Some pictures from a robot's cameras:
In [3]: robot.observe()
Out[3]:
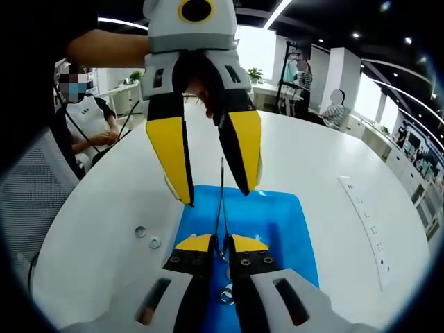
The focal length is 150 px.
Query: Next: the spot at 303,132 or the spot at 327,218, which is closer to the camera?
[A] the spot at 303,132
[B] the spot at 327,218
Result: [B] the spot at 327,218
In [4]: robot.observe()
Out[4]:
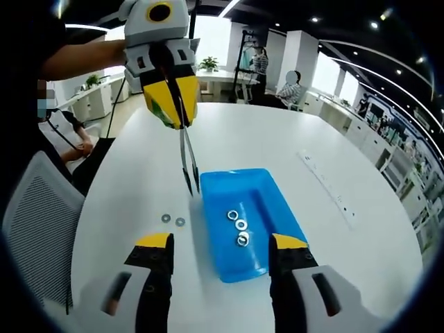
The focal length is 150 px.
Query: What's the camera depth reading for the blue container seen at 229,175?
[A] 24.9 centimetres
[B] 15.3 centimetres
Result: [A] 24.9 centimetres
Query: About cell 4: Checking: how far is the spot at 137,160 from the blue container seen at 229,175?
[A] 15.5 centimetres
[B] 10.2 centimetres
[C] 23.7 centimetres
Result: [C] 23.7 centimetres
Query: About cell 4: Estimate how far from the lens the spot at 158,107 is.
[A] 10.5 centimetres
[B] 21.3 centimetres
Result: [A] 10.5 centimetres
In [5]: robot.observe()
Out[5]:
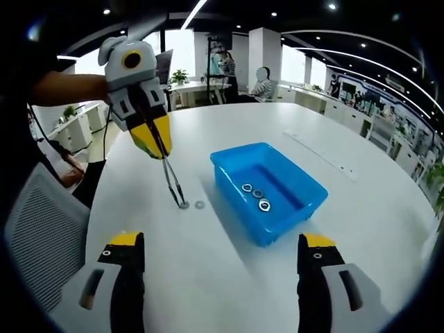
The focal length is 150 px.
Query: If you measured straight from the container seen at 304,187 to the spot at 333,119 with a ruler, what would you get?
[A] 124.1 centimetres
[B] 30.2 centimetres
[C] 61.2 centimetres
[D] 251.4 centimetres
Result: [D] 251.4 centimetres
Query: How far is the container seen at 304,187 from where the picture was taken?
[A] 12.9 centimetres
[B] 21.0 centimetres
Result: [B] 21.0 centimetres
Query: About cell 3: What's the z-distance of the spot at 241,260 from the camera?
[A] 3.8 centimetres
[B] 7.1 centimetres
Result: [B] 7.1 centimetres
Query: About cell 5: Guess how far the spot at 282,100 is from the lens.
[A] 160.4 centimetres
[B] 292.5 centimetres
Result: [B] 292.5 centimetres
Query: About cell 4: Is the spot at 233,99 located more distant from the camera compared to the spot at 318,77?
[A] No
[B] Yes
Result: [A] No
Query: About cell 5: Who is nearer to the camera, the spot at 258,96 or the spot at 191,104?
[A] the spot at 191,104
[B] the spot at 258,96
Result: [B] the spot at 258,96
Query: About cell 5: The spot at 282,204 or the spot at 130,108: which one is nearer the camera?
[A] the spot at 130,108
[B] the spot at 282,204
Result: [A] the spot at 130,108
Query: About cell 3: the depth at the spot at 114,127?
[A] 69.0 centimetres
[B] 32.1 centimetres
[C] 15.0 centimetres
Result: [A] 69.0 centimetres
